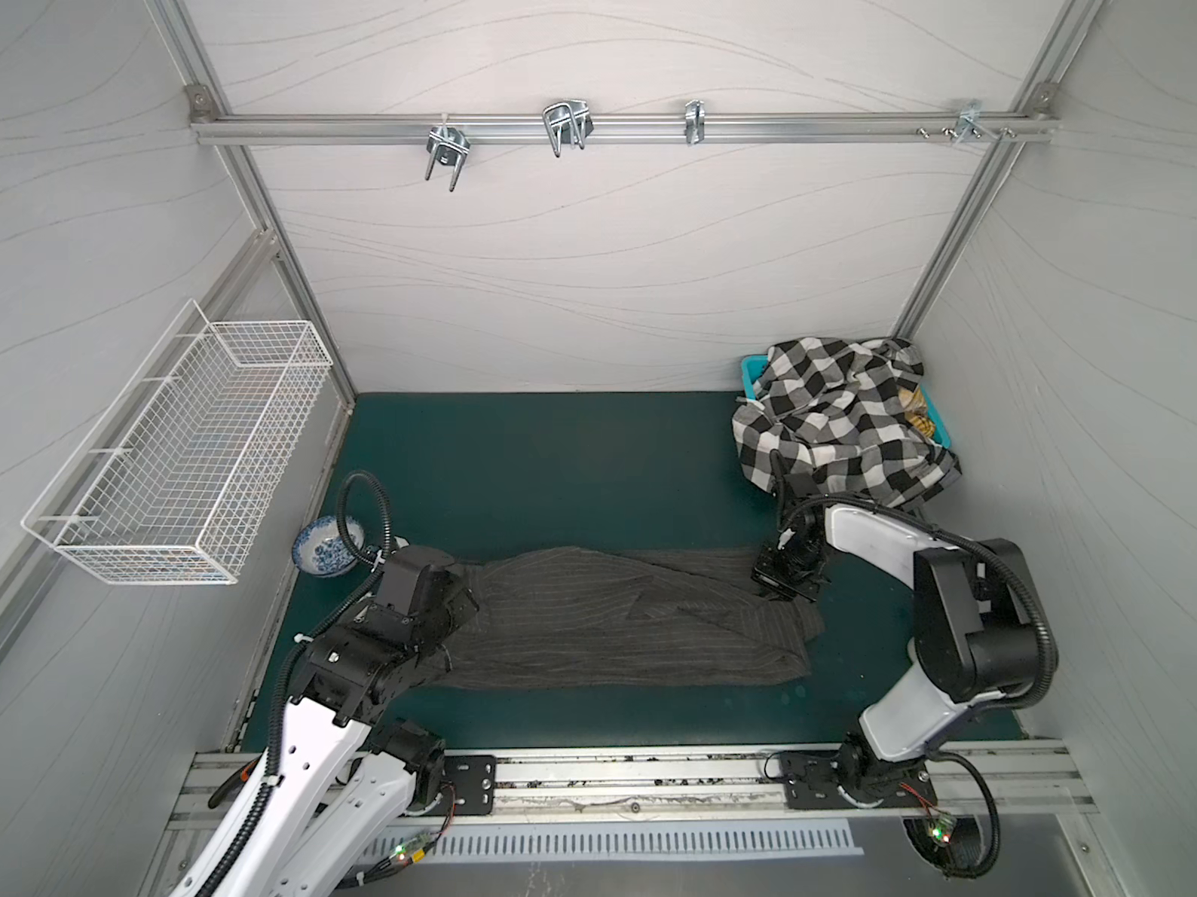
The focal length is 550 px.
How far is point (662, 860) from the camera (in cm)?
70.4
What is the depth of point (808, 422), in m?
1.054
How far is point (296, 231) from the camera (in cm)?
97.8
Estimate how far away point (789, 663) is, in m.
0.838
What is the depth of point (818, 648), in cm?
86.5
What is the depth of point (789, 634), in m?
0.881
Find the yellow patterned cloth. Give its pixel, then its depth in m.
(910, 400), 1.082 m
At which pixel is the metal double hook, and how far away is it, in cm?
(568, 124), 79.1 cm
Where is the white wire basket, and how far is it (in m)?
(169, 489), 0.687 m
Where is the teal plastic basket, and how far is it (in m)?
(752, 368), 1.168 m
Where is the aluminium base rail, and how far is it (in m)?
(644, 785), 0.763 m
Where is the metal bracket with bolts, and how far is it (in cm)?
(965, 123), 79.1 cm
